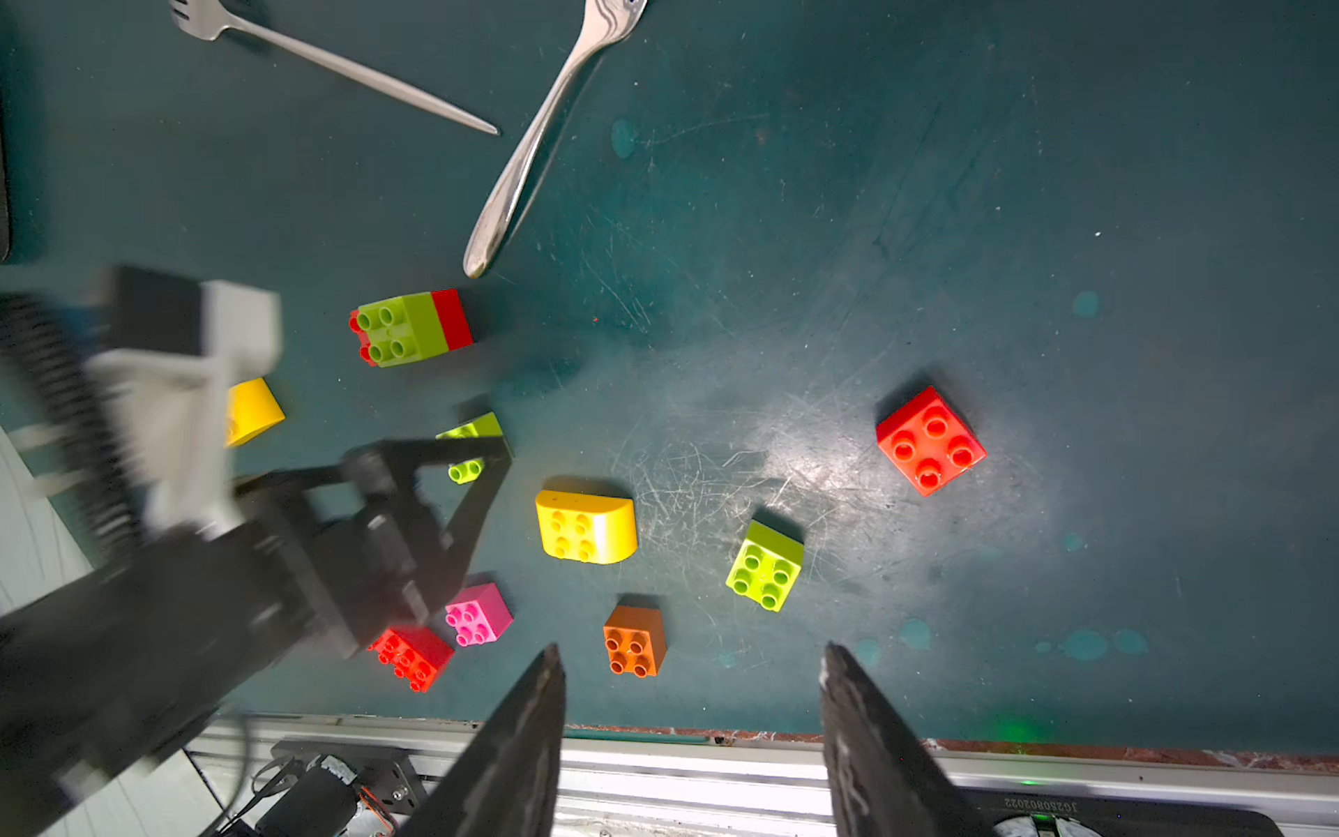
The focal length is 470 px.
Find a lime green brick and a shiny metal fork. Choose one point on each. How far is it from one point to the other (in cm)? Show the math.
Lime green brick: pixel (769, 562), depth ≈ 24.2 cm
Shiny metal fork: pixel (504, 196), depth ≈ 24.4 cm
Difference across the image ≈ 22.4 cm
Depth difference = 24.4 − 24.2 = 0.2 cm
Distance = √(difference across the image² + depth difference²) = √(22.4² + 0.2²) = 22.4 cm
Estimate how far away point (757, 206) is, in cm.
21.1
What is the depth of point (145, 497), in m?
0.147
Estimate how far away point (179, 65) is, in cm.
28.6
